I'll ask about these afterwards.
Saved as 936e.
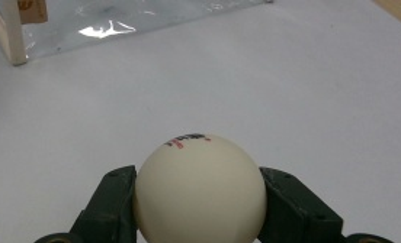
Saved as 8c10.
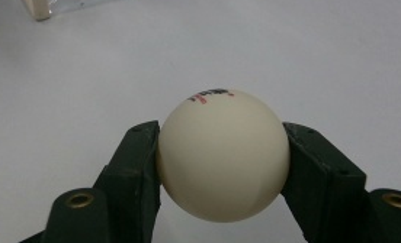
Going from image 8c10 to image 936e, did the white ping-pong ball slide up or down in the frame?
down
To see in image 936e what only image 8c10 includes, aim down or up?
down
